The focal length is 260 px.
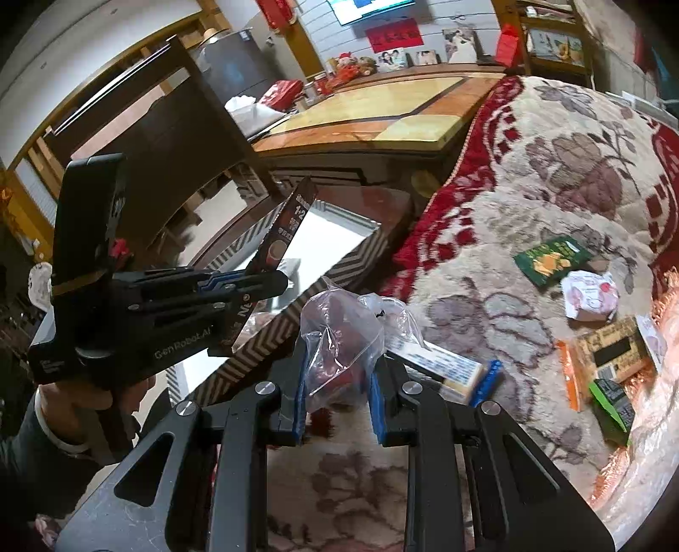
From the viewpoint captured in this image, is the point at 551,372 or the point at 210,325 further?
the point at 551,372

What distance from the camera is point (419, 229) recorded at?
0.34 metres

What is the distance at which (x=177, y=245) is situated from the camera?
5.664 feet

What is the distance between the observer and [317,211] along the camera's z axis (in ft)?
1.38

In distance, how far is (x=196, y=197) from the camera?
2.27m

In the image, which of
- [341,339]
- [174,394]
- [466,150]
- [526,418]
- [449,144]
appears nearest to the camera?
[341,339]

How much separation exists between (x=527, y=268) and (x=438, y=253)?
0.11 meters

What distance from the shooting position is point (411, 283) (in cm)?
28.6

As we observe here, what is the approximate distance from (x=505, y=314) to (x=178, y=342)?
25.9 centimetres

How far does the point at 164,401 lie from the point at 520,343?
1.394ft

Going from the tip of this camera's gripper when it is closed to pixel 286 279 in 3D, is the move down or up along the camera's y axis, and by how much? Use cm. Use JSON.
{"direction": "up", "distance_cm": 3.5}

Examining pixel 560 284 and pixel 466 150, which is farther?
pixel 466 150

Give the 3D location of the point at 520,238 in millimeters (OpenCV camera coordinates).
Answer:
(219, -47, 253)

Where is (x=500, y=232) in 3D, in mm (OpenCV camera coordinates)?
(199, -55, 270)

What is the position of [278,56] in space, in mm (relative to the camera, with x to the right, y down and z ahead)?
(-667, -2527, 2132)

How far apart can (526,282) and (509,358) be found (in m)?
0.09

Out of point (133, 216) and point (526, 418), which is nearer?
point (526, 418)

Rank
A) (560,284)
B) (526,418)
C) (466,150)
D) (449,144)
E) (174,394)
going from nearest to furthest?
(526,418), (560,284), (174,394), (466,150), (449,144)

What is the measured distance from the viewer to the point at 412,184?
1.980 feet

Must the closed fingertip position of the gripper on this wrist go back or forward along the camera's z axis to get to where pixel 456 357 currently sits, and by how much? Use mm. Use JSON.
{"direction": "forward", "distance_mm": 47}

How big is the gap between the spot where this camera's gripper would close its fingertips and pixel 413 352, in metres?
0.10

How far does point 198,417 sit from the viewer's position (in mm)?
62

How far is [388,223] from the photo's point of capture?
1.143 ft

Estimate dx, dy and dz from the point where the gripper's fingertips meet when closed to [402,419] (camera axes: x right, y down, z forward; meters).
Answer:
(0.019, 0.006, -0.061)

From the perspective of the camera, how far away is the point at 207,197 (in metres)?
2.36

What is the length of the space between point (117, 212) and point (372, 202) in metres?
0.35

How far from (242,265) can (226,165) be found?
263 mm
